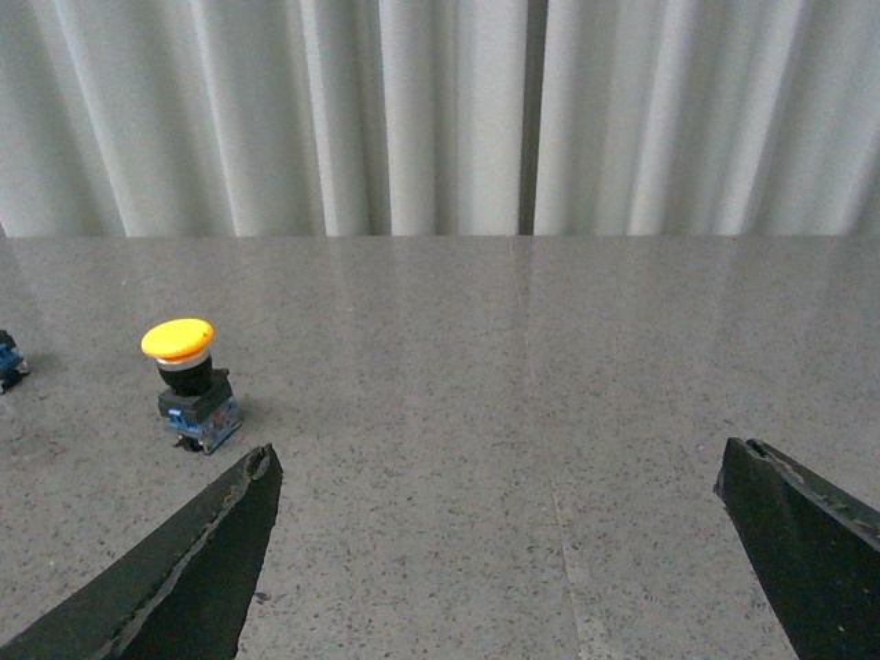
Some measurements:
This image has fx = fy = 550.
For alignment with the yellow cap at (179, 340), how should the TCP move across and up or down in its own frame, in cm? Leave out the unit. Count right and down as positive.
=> (-15.9, 8.9)
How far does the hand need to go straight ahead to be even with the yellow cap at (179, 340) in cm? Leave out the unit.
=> 19.4
